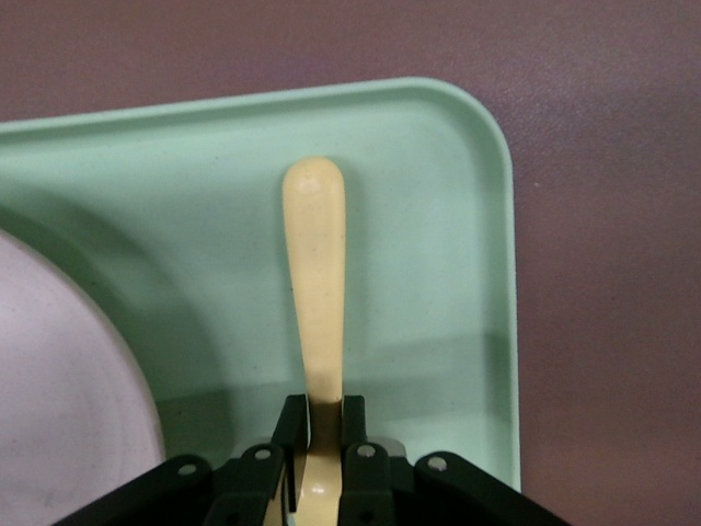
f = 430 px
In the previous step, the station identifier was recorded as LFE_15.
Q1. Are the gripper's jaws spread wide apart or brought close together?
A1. Brought close together

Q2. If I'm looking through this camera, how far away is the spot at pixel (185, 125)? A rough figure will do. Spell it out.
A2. One hundred forty-six millimetres.

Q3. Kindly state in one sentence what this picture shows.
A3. The picture shows a black gripper around a pale yellow utensil over a light green tray, beside a partly visible round, pinkish-white dish.

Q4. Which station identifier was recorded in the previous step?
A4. LFE_15

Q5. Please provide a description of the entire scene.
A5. A pale green tray with a raised rim and a rounded corner rests on a brownish surface. A pale yellow utensil lies over the tray with its lower part between the black jaws of a gripper, and part of a round, pinkish-white dish is visible at the left.

